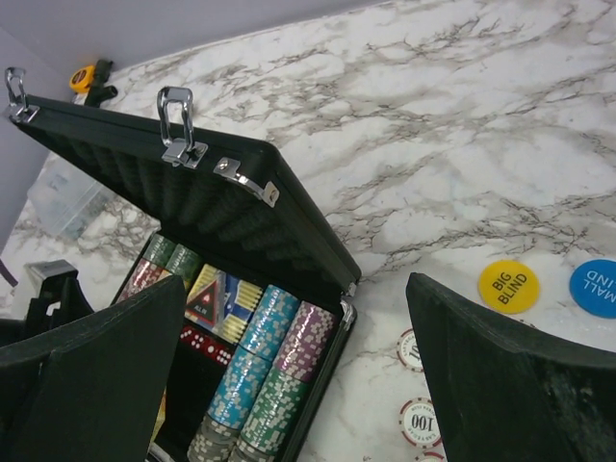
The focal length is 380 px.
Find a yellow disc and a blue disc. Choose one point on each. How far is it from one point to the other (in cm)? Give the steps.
Yellow disc: at (510, 289), depth ≈ 34.4 cm
Blue disc: at (593, 278), depth ≈ 32.1 cm
Difference across the image ≈ 6.1 cm
Depth difference = 34.4 − 32.1 = 2.3 cm
Distance = √(difference across the image² + depth difference²) = √(6.1² + 2.3²) = 6.5 cm
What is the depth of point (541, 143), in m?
0.389
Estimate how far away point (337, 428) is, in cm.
35.2
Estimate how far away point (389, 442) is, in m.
0.332
